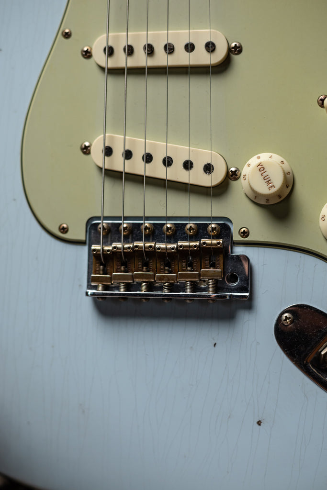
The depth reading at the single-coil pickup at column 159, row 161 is 28.5 cm.
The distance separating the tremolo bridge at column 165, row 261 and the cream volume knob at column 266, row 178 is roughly 6.5 cm.
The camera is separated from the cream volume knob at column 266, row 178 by 27.1 cm.
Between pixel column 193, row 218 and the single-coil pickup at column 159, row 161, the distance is 3.5 cm.
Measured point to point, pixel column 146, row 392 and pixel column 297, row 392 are 7.6 cm apart.
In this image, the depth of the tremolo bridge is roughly 28.3 cm.
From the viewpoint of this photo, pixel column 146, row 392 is 28.5 cm away.
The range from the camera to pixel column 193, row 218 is 28.4 cm.
